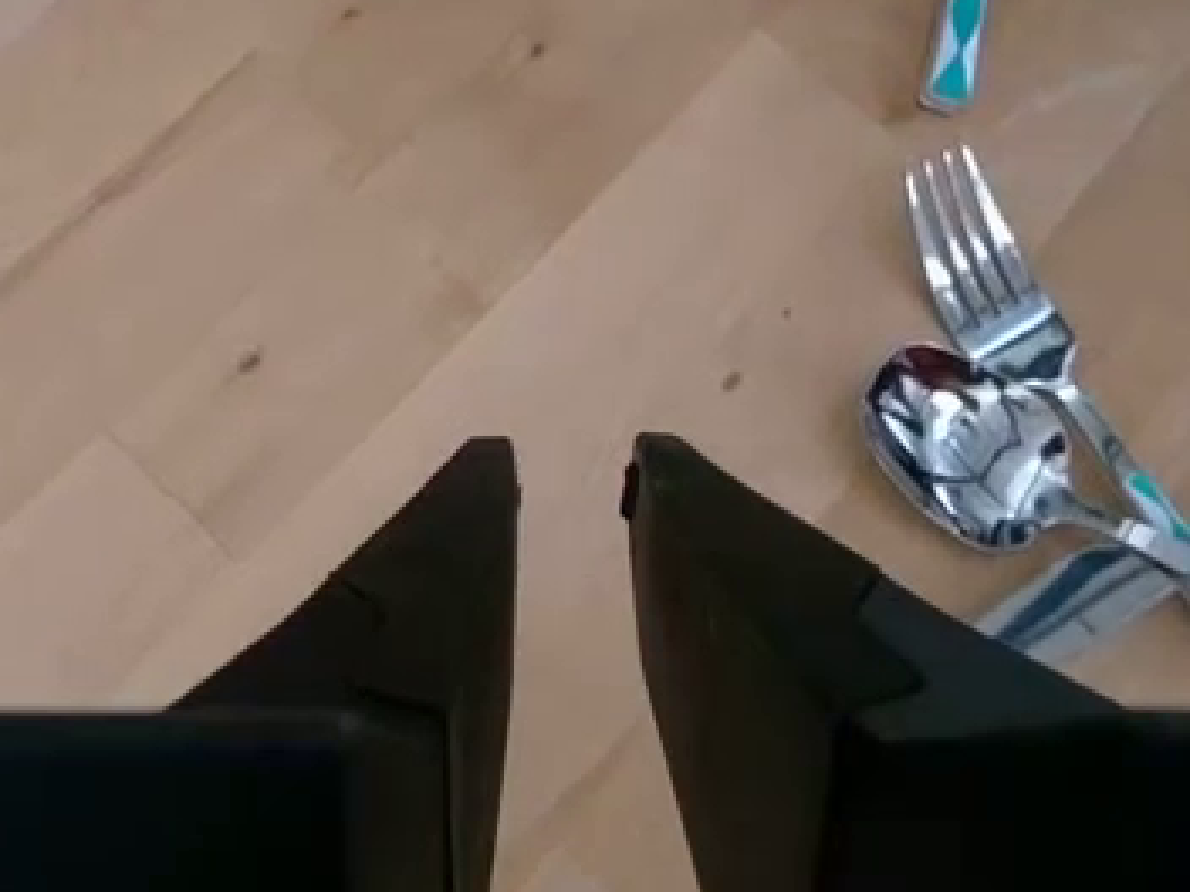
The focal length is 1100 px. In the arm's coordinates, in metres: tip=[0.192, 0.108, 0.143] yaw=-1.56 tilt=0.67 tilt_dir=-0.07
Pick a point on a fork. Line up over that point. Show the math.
Fork: at (1002, 322)
Going straight down, the gripper lands at: (484, 596)
Gap right in the picture ≈ 0.129 m
Gap up in the picture ≈ 0.067 m
Picture right, in the arm's axes = (cos(yaw), sin(yaw)) = (cos(-1.56), sin(-1.56)) = (0.011, -1.000)
Picture up, in the arm's axes = (-sin(yaw), cos(yaw)) = (1.000, 0.011)
Move = gap right · picture right + gap up · picture up = 0.129 · (0.011, -1.000) + 0.067 · (1.000, 0.011) = (0.068, -0.128) m
Target = tip + move = (0.192, 0.108) + (0.068, -0.128) = (0.260, -0.020) m
Distance to move = √(0.068² + (-0.128)²) = 0.145 m
Lined up before the move (within 0.02 m)? 0.145 ≥ 0.02, so no
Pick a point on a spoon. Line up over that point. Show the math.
Spoon: at (965, 430)
Going straight down, the gripper lands at: (484, 596)
Gap right in the picture ≈ 0.108 m
Gap up in the picture ≈ 0.036 m
Picture right, in the arm's axes = (cos(yaw), sin(yaw)) = (cos(-1.56), sin(-1.56)) = (0.011, -1.000)
Picture up, in the arm's axes = (-sin(yaw), cos(yaw)) = (1.000, 0.011)
Move = gap right · picture right + gap up · picture up = 0.108 · (0.011, -1.000) + 0.036 · (1.000, 0.011) = (0.037, -0.108) m
Target = tip + move = (0.192, 0.108) + (0.037, -0.108) = (0.229, 0.000) m
Distance to move = √(0.037² + (-0.108)²) = 0.114 m
Lined up before the move (within 0.02 m)? 0.114 ≥ 0.02, so no
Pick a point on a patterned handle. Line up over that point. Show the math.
Patterned handle: at (951, 86)
Going straight down, the gripper lands at: (484, 596)
Gap right in the picture ≈ 0.126 m
Gap up in the picture ≈ 0.134 m
Picture right, in the arm's axes = (cos(yaw), sin(yaw)) = (cos(-1.56), sin(-1.56)) = (0.011, -1.000)
Picture up, in the arm's axes = (-sin(yaw), cos(yaw)) = (1.000, 0.011)
Move = gap right · picture right + gap up · picture up = 0.126 · (0.011, -1.000) + 0.134 · (1.000, 0.011) = (0.135, -0.125) m
Target = tip + move = (0.192, 0.108) + (0.135, -0.125) = (0.327, -0.017) m
Distance to move = √(0.135² + (-0.125)²) = 0.184 m
Lined up before the move (within 0.02 m)? 0.184 ≥ 0.02, so no
